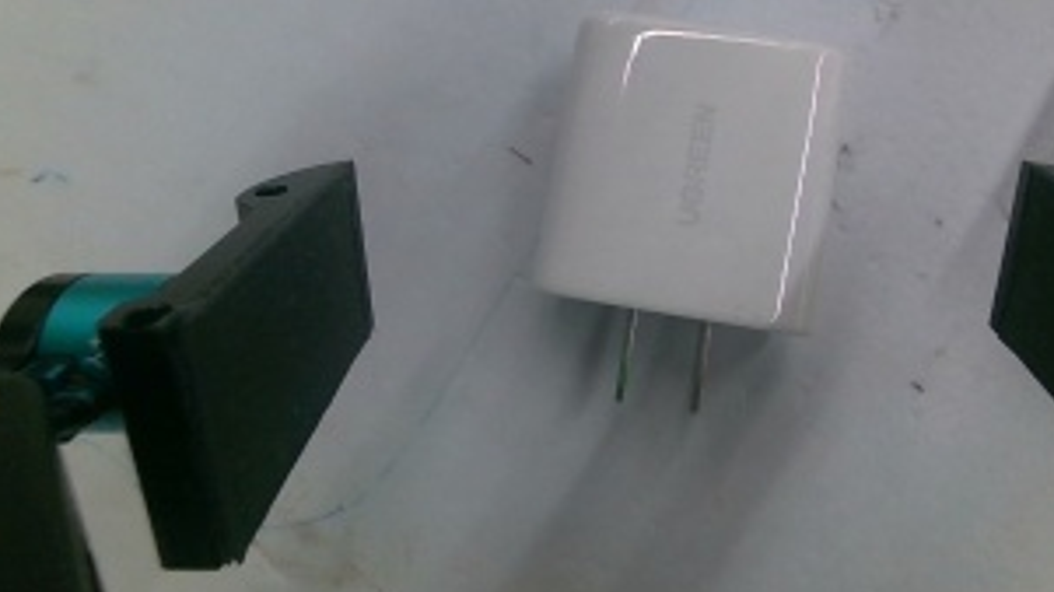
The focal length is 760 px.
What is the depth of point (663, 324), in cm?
14.4
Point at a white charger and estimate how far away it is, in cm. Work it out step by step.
Position in the image: (691, 166)
Edges: (552, 192), (820, 240)
Span in pixels = sqrt((820 - 552)^2 + (240 - 192)^2) = 272 px
Actual span: about 4.3 cm
Distance = focal length * actual span / span in pixels = 760 * 4.3 / 272 = 12.0 cm
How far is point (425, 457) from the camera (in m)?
0.14
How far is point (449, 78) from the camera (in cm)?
15.2
